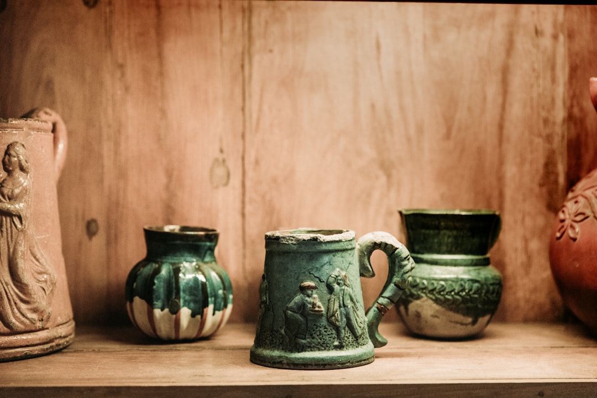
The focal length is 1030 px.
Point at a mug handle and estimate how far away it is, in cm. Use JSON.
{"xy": [393, 276], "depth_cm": 91.5}
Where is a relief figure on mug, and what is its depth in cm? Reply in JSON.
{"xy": [343, 308], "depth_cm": 87.9}
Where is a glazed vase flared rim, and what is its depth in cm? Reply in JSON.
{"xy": [448, 211], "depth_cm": 102.2}
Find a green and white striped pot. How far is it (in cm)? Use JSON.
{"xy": [179, 284], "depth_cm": 93.9}
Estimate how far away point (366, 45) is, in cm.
105.7
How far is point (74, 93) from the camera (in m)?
1.037
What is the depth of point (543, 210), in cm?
107.2
